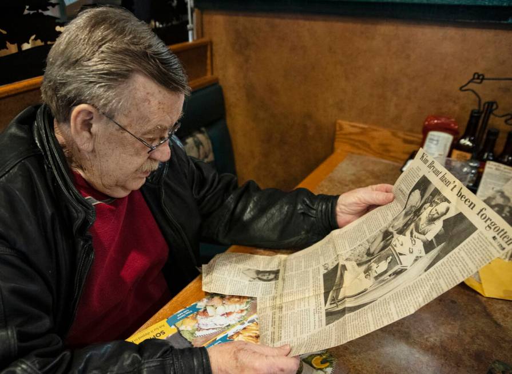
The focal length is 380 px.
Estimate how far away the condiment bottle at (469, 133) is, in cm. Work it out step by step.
Endpoints: (480, 110), (455, 160)
True span ≈ 21.5 cm
Span in the image = √((480 - 455)² + (160 - 110)²) = 56 px
Depth = focal length × true span / span in the image = 380 × 21.5 / 56 = 145.9 cm
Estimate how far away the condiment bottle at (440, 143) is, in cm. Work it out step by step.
Endpoints: (443, 116), (443, 164)
True span ≈ 18.8 cm
Span in the image = 164 - 116 = 48 px
Depth = focal length × true span / span in the image = 380 × 18.8 / 48 = 148.8 cm
